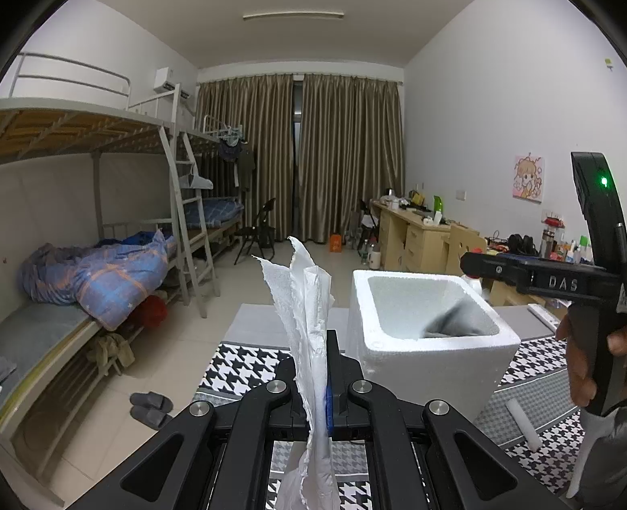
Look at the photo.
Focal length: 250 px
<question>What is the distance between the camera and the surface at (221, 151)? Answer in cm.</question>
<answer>~259 cm</answer>
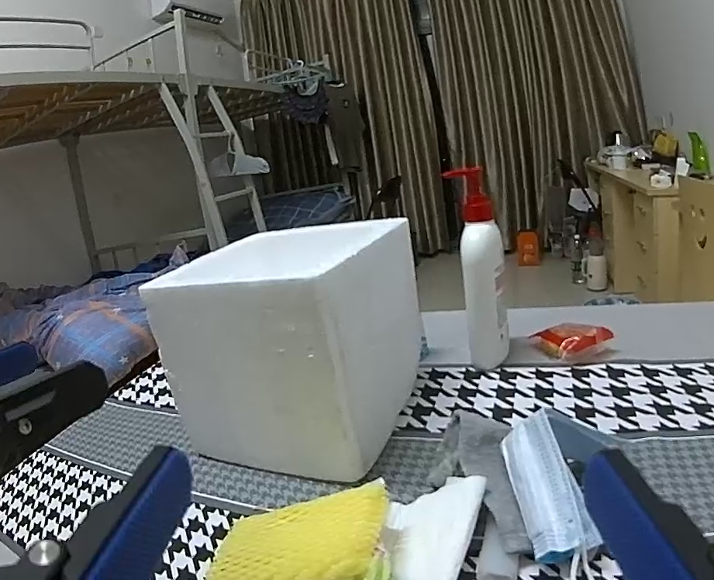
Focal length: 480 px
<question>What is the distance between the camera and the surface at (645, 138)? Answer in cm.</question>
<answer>~312 cm</answer>
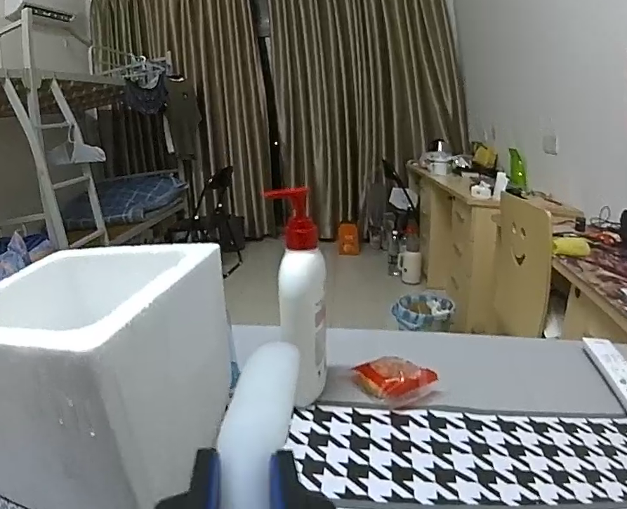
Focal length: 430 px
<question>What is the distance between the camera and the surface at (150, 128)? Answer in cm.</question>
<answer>~380 cm</answer>
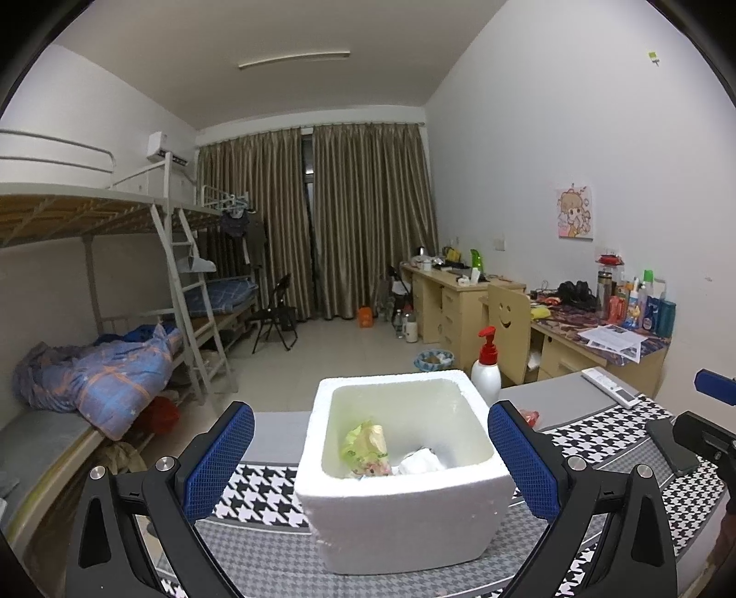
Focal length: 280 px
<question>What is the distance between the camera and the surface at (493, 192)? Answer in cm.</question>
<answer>~212 cm</answer>
